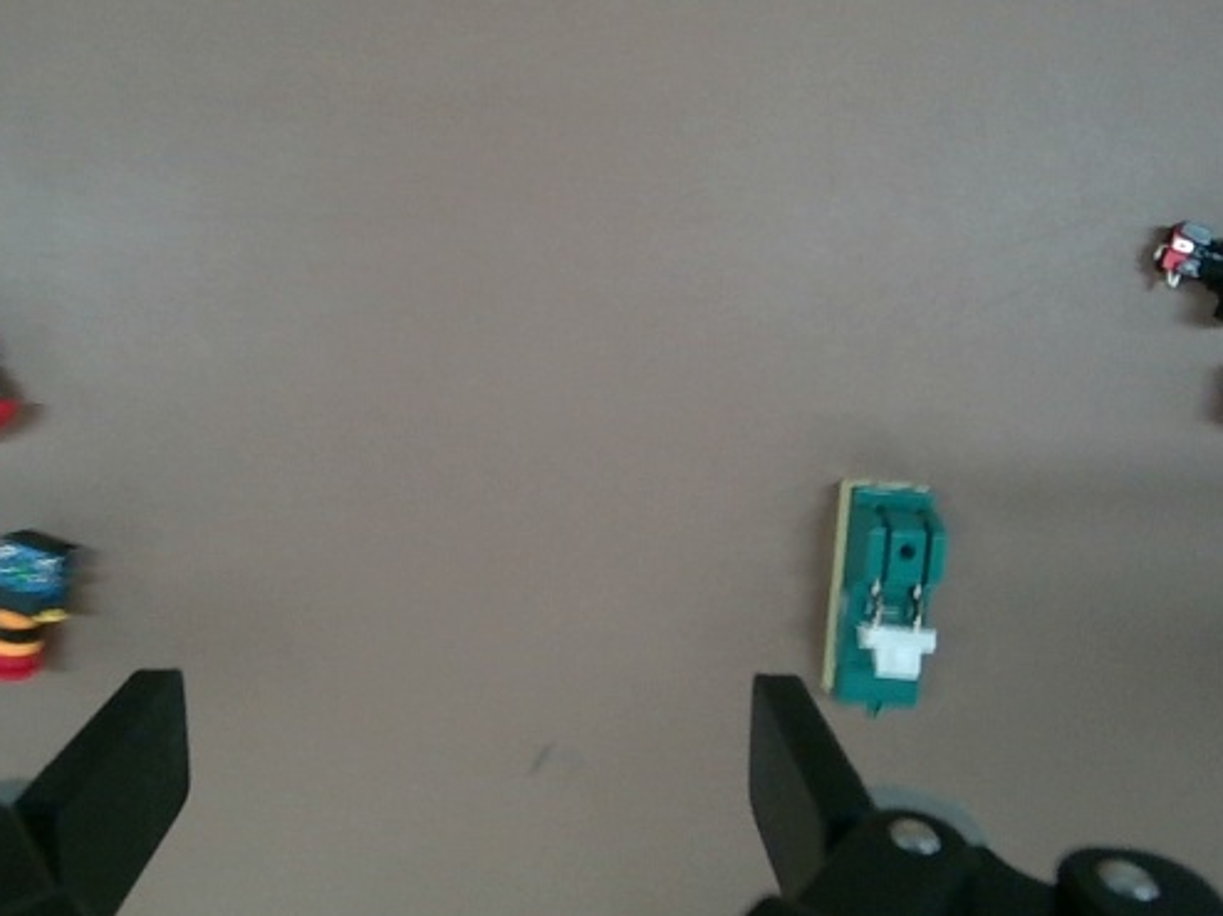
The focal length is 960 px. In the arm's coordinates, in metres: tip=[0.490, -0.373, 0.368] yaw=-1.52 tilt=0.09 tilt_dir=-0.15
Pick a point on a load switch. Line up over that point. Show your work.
Load switch: pixel (887, 595)
Spot straight below the gripper: (500, 473)
Error right in the picture ~ 0.207 m
Error up in the picture ~ -0.066 m
Picture right, in the arm's axes = (cos(yaw), sin(yaw)) = (cos(-1.52), sin(-1.52)) = (0.051, -0.999)
Picture up, in the arm's axes = (-sin(yaw), cos(yaw)) = (0.999, 0.051)
Move = error right * picture right + error up * picture up = 0.207 * (0.051, -0.999) + (-0.066) * (0.999, 0.051) = (-0.055, -0.210) m
Goal = tip + move = (0.490, -0.373) + (-0.055, -0.210) = (0.435, -0.583) m
Length of the move = sqrt((-0.055)**2 + (-0.210)**2) = 0.217 m
Lined up to begin with (within 0.02 m)? 0.217 >= 0.02, so no
